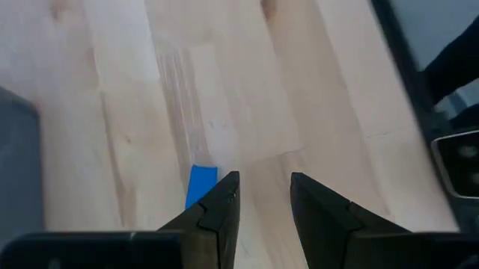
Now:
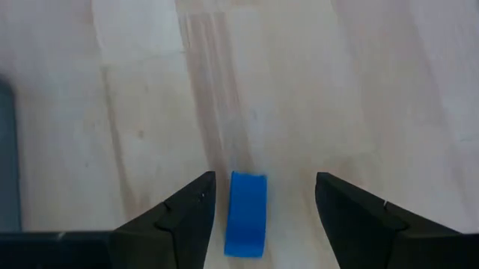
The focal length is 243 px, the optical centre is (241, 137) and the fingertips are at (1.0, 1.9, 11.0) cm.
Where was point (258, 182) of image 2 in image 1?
[212, 172]
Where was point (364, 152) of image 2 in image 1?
[295, 148]
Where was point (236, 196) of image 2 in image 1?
[194, 183]
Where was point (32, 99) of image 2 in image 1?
[51, 119]
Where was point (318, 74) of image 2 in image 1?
[260, 93]
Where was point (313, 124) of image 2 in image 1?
[256, 129]
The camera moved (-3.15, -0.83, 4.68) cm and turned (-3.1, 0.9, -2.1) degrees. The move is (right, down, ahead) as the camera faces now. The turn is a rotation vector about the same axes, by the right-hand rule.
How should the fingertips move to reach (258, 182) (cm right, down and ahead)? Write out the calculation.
In image 1: (212, 172)
Lens distortion: small
Corrected for the turn = (212, 172) rotated by (3.1, -0.9, 2.1) degrees = (207, 158)
Parallax in x = 207 - 258 = -51 px
Pixels from centre = 207 - 241 = -34 px
Depth = (focal length * move right - pixels from centre * move ahead) / parallax = (243 * (-3.15) - (-34) * 4.68) / (-51) = (-765.45 - (-159.12)) / (-51) = -606.33 / (-51) = 11.9 cm
Right of the camera = (x - centre x) * depth / focal length = (258 - 241) * 11.9 / 243 = 0.8 cm
Down from the camera = (y - centre y) * depth / focal length = (182 - 137) * 11.9 / 243 = 2.2 cm
From the fingertips = (right, down, depth) - fingertips = (0.8, 2.2, 11.9) - (1.0, 1.9, 11.0) = (-0.2, 0.3, 0.9) cm
Is that point where the fingertips would close? maybe
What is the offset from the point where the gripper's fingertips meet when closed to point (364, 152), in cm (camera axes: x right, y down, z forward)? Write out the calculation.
In image 1: (295, 148)
Lens distortion: small
Corrected for the turn = (295, 148) rotated by (3.1, -0.9, 2.1) degrees = (291, 137)
Parallax in x = 291 - 364 = -73 px
Pixels from centre = 291 - 241 = 50 px
Depth = (focal length * move right - pixels from centre * move ahead) / parallax = (243 * (-3.15) - 50 * 4.68) / (-73) = (-765.45 - 234) / (-73) = -999.45 / (-73) = 13.7 cm
Right of the camera = (x - centre x) * depth / focal length = (364 - 241) * 13.7 / 243 = 6.9 cm
Down from the camera = (y - centre y) * depth / focal length = (152 - 137) * 13.7 / 243 = 0.8 cm
From the fingertips = (right, down, depth) - fingertips = (6.9, 0.8, 13.7) - (1.0, 1.9, 11.0) = (5.9, -1.1, 2.7) cm
Is that point where the fingertips would close? no
